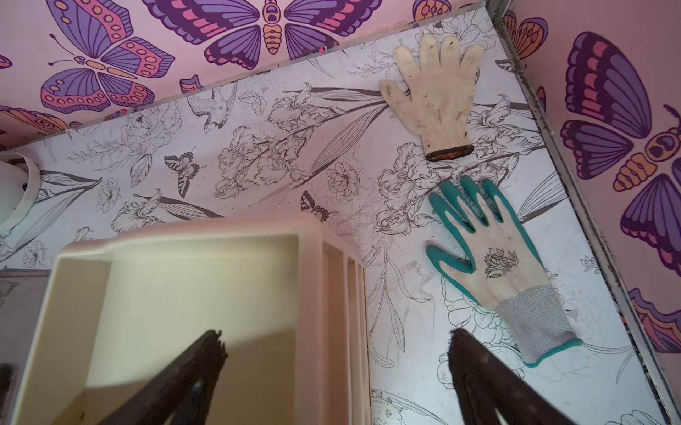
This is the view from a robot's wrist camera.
1. Estimate the true distance between the spot at pixel (346, 62) and the spot at pixel (162, 398).
19.2 in.
2. Depth check: which is nearer the camera, the spot at pixel (162, 398) or the spot at pixel (347, 31)?
The spot at pixel (162, 398).
3. Order the spot at pixel (182, 396) and the spot at pixel (346, 62) by distance to the camera: which is closest?
The spot at pixel (182, 396).
4. The spot at pixel (587, 126) and the spot at pixel (529, 396): which is further from the camera?
The spot at pixel (587, 126).
